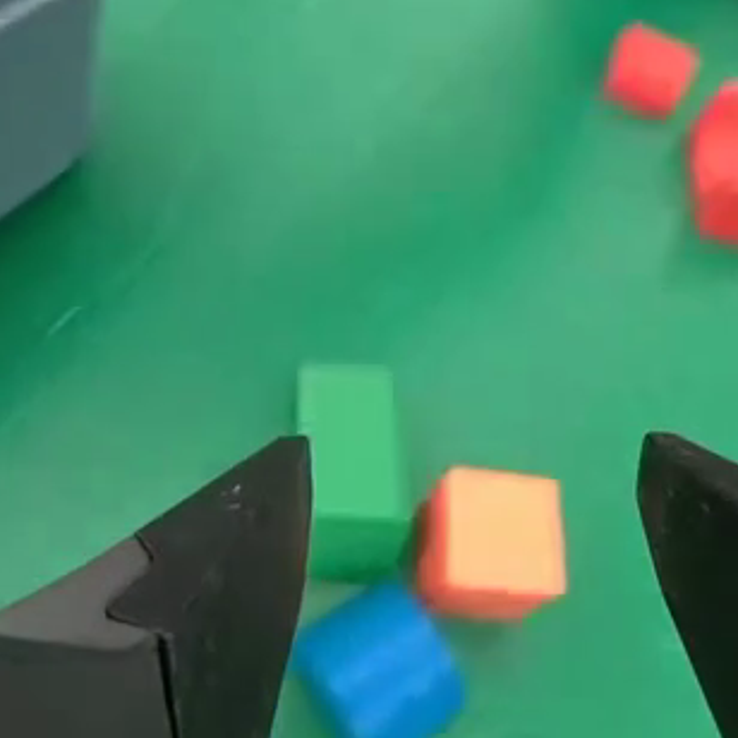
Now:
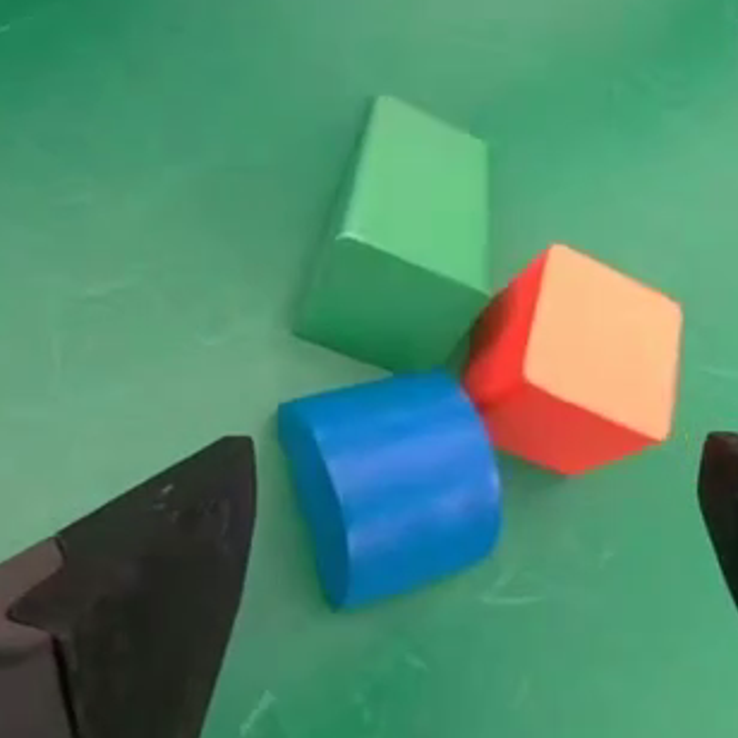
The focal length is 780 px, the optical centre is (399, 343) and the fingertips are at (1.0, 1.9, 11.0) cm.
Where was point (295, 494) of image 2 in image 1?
[311, 708]
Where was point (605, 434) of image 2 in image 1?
[519, 602]
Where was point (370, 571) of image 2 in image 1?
out of view
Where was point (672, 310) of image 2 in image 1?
[550, 487]
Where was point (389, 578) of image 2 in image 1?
out of view
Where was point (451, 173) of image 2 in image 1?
[368, 419]
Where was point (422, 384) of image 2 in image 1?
[383, 599]
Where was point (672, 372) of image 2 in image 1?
[558, 538]
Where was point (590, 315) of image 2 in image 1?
[488, 517]
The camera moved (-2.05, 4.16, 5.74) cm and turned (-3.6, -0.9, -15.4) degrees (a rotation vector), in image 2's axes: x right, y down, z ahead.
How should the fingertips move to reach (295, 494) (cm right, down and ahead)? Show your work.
Same point in image 1: (311, 708)
Lens distortion: small
Corrected for the turn = (311, 708) rotated by (3.6, 0.9, 15.4) degrees = (241, 616)
Disparity in y = 616 - 494 = 122 px
Pixels from centre = 616 - 343 = 273 px
Depth = (focal length * move down - pixels from centre * move ahead) / disparity = (780 * 4.16 - 273 * 5.74) / 122 = (3244.8 - 1567.02) / 122 = 1677.78 / 122 = 13.8 cm
Right of the camera = (x - centre x) * depth / focal length = (295 - 399) * 13.8 / 780 = -1.8 cm
Down from the camera = (y - centre y) * depth / focal length = (494 - 343) * 13.8 / 780 = 2.7 cm
From the fingertips = (right, down, depth) - fingertips = (-1.8, 2.7, 13.8) - (1.0, 1.9, 11.0) = (-2.8, 0.8, 2.8) cm
Between the fingers? no
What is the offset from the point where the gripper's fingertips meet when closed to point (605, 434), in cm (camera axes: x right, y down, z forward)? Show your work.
Same point in image 1: (519, 602)
Lens distortion: small
Corrected for the turn = (519, 602) rotated by (3.6, 0.9, 15.4) degrees = (464, 573)
Disparity in x = 464 - 605 = -141 px
Pixels from centre = 464 - 399 = 65 px
Depth = (focal length * move right - pixels from centre * move ahead) / disparity = (780 * (-2.05) - 65 * 5.74) / (-141) = (-1599 - 373.1) / (-141) = -1972.1 / (-141) = 14.0 cm
Right of the camera = (x - centre x) * depth / focal length = (605 - 399) * 14.0 / 780 = 3.7 cm
Down from the camera = (y - centre y) * depth / focal length = (434 - 343) * 14.0 / 780 = 1.6 cm
From the fingertips = (right, down, depth) - fingertips = (3.7, 1.6, 14.0) - (1.0, 1.9, 11.0) = (2.7, -0.3, 3.0) cm
Between the fingers? no
